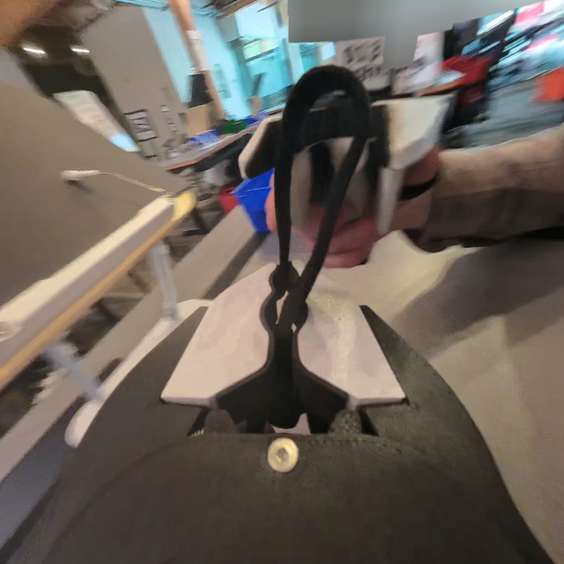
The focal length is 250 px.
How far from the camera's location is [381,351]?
7.5cm

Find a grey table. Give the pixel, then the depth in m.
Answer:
(486, 324), 0.251 m

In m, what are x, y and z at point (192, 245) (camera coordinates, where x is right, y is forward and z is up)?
(-0.909, 2.516, 0.368)

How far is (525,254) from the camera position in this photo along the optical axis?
1.010 ft

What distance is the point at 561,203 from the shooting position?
0.249 meters

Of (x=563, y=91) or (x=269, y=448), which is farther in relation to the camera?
(x=563, y=91)

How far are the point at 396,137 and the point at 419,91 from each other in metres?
1.859

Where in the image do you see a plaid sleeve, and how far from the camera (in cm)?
(505,187), 23.9 cm

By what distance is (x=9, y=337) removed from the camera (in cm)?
14.3

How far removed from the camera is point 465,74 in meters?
1.787

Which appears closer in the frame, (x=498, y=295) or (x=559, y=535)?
(x=559, y=535)

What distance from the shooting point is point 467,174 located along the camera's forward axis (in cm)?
23.4

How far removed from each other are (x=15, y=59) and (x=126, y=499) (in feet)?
27.615

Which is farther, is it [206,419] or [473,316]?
[473,316]

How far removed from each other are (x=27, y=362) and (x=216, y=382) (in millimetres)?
173

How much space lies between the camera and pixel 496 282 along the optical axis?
0.287 metres

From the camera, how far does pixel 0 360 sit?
14.5cm

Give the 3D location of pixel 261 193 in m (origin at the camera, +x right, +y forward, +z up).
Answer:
(-0.041, 0.485, 0.174)

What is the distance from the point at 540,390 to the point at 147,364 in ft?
0.932
